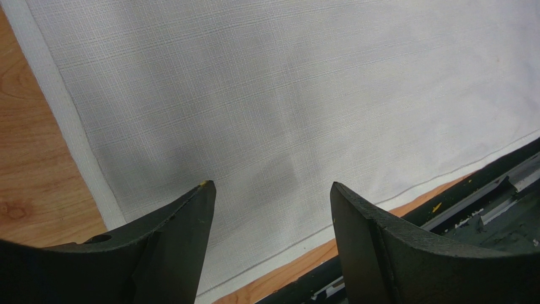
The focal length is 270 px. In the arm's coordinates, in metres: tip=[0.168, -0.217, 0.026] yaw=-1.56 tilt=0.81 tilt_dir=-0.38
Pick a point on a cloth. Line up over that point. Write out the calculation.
Cloth: pixel (276, 97)
Where the gripper would land: (259, 180)
Offset right in the image ≈ 0.010 m
Offset up in the image ≈ 0.051 m
Image right, in the arm's axes = (cos(yaw), sin(yaw)) = (cos(-1.56), sin(-1.56)) = (0.011, -1.000)
Image up, in the arm's axes = (-sin(yaw), cos(yaw)) = (1.000, 0.011)
Move = offset right · image right + offset up · image up = 0.010 · (0.011, -1.000) + 0.051 · (1.000, 0.011) = (0.051, -0.009) m
Goal = tip + move = (0.168, -0.217) + (0.051, -0.009) = (0.219, -0.226) m
Length of the move = √(0.051² + (-0.009)²) = 0.052 m
Lined up before the move (within 0.02 m)? 0.052 ≥ 0.02, so no
